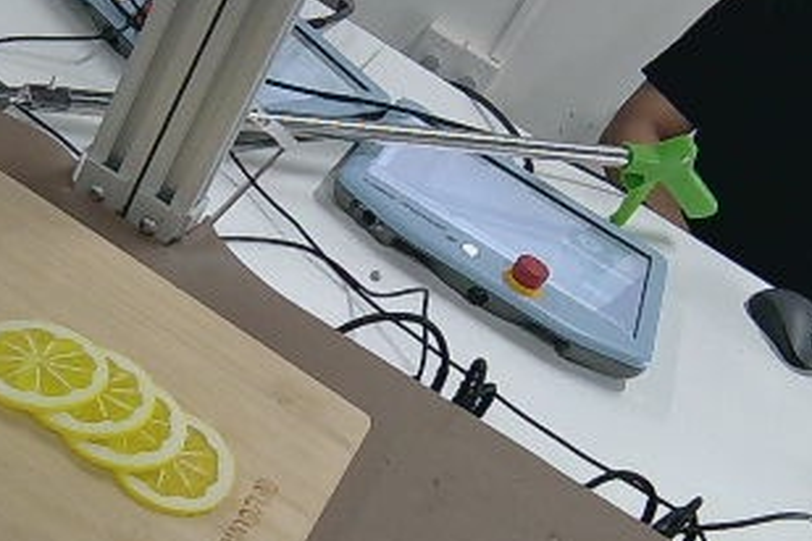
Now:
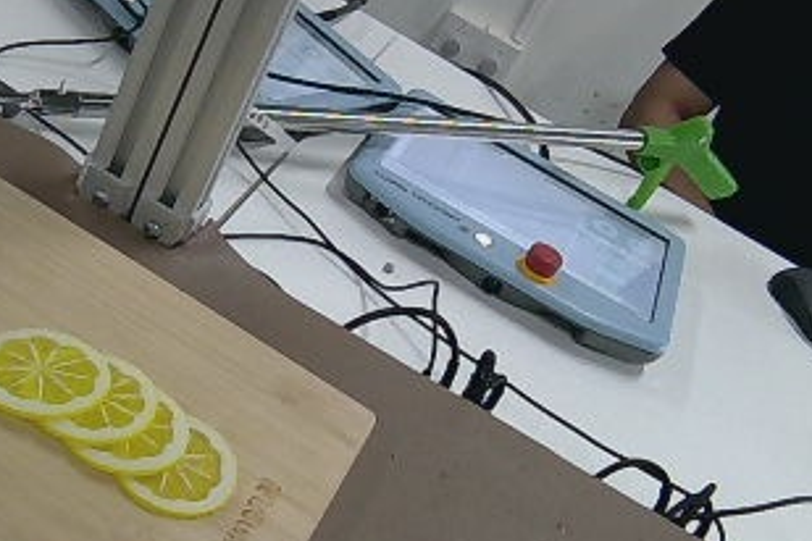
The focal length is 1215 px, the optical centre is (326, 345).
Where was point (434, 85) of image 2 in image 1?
[422, 96]
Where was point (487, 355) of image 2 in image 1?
[478, 363]
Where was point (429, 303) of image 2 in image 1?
[419, 309]
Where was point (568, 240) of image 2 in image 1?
[553, 253]
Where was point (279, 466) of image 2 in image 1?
[276, 465]
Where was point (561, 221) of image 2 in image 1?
[545, 235]
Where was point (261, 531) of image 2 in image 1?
[258, 531]
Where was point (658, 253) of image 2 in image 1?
[640, 269]
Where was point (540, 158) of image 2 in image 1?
[524, 172]
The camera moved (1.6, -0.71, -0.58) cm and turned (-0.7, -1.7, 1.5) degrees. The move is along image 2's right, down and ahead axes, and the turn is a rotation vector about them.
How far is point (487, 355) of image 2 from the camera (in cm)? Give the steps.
In image 1: (478, 363)
Lens distortion: small
Without the rotation = (478, 363) rotated by (0.7, 1.7, -1.5) degrees = (515, 344)
Disparity in x = 515 - 487 = 28 px
Pixels from centre = 515 - 326 = 189 px
Depth = (focal length · move right - pixels from centre · move ahead) / disparity = (1215 · 1.6 - 189 · (-0.58)) / 28 = (1944 - (-109.62)) / 28 = 2053.62 / 28 = 73.3 cm
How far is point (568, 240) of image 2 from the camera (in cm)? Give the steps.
In image 1: (553, 253)
Lens distortion: small
Without the rotation = (553, 253) rotated by (0.7, 1.7, -1.5) degrees = (588, 231)
Disparity in x = 588 - 568 = 20 px
Pixels from centre = 588 - 326 = 262 px
Depth = (focal length · move right - pixels from centre · move ahead) / disparity = (1215 · 1.6 - 262 · (-0.58)) / 20 = (1944 - (-151.96)) / 20 = 2095.96 / 20 = 104.8 cm
